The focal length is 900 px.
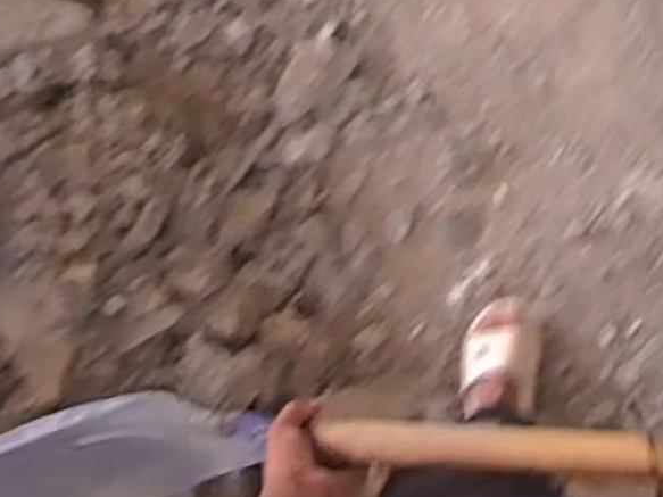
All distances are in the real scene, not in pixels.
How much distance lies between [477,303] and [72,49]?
754 mm

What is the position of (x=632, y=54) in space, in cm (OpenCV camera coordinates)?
(52.2, -34.0, 151.0)

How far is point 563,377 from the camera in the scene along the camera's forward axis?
4.662 ft

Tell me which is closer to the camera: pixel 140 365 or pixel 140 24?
pixel 140 365

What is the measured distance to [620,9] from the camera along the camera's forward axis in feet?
5.006

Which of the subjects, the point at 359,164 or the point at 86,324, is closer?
the point at 86,324

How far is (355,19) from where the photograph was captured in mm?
1625

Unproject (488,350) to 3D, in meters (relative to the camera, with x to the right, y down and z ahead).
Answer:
(0.249, 0.163, 1.405)

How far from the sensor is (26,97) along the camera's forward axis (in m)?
1.451

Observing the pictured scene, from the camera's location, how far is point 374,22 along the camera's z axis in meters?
1.617

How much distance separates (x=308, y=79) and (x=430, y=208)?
31.3 cm

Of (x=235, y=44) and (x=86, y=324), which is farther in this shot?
(x=235, y=44)

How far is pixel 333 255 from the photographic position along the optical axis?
60.67 inches

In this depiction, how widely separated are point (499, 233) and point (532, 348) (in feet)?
0.761

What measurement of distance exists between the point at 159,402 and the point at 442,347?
0.677 meters

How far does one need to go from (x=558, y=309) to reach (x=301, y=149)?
0.520m

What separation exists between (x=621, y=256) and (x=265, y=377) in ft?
2.016

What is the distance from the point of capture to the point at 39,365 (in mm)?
1355

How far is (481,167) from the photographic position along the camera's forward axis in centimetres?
154.4

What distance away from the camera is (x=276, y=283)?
1510 mm

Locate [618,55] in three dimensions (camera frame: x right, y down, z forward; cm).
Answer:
(49.8, -33.9, 151.8)
